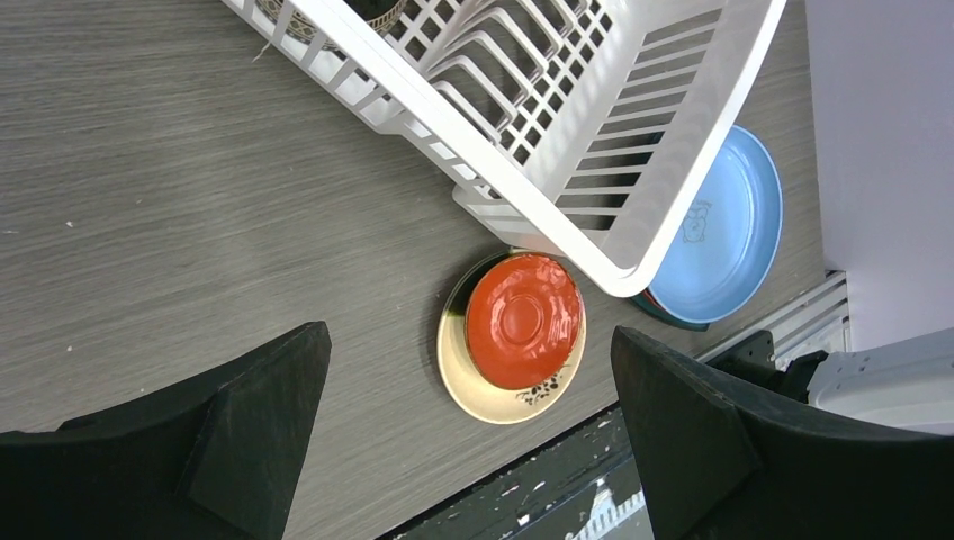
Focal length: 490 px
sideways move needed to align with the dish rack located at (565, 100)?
right 83 millimeters
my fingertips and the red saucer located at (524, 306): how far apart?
approximately 273 millimeters
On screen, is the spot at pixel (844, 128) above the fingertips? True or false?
true
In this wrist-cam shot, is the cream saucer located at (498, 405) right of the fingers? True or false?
true
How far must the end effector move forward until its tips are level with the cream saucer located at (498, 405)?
approximately 100 millimeters
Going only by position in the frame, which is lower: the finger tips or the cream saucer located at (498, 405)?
the cream saucer located at (498, 405)
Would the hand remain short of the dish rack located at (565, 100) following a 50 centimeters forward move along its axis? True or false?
false
